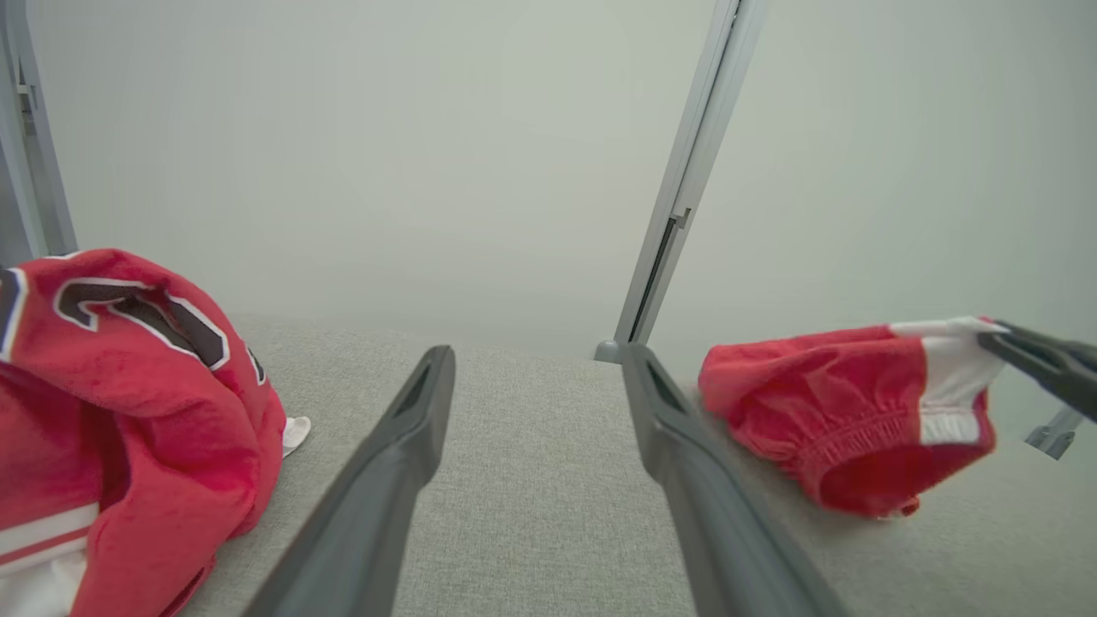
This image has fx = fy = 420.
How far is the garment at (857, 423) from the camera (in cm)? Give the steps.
Physical size ≈ 15.8 cm
Endpoints: (732, 436), (988, 410)
Apparent size = √((988 − 732)² + (436 − 410)²) = 257 px
Depth = focal length × physical size ÷ apparent size = 420 × 15.8 ÷ 257 = 25.8 cm
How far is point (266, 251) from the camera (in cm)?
68.0
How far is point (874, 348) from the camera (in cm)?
21.8
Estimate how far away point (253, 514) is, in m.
0.202
